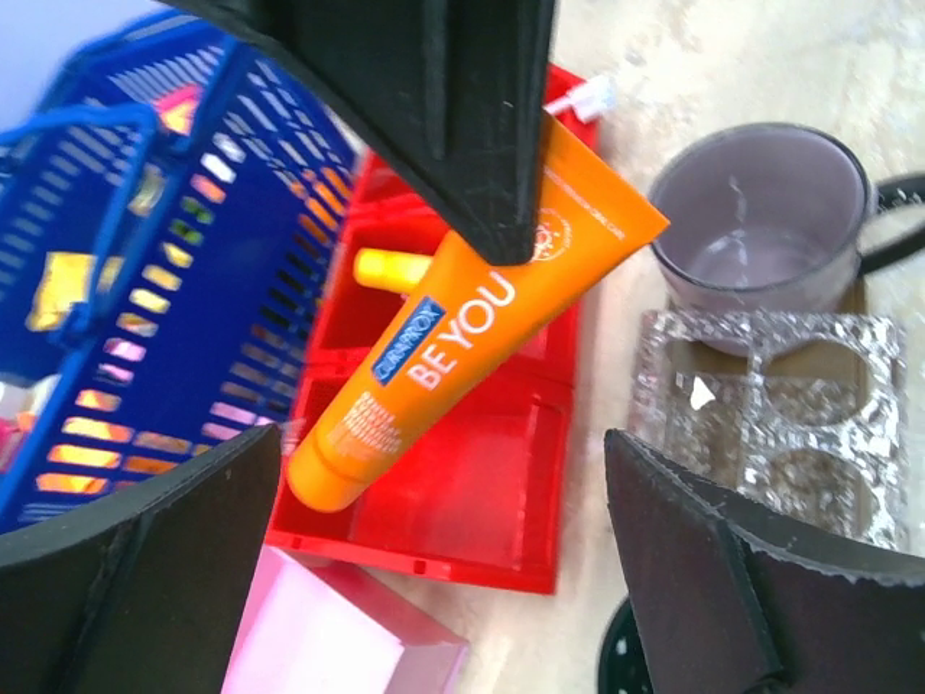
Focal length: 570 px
**For alignment with the blue basket at <130, 289>, what lateral step should the arm take?**
18.9 cm left

**how far till the fingertips are even with the blue basket at <130, 289>**
~16.4 cm

**Check whether the toothpaste at <463, 318> sits less than 7 cm away from the jaw tips.**
yes

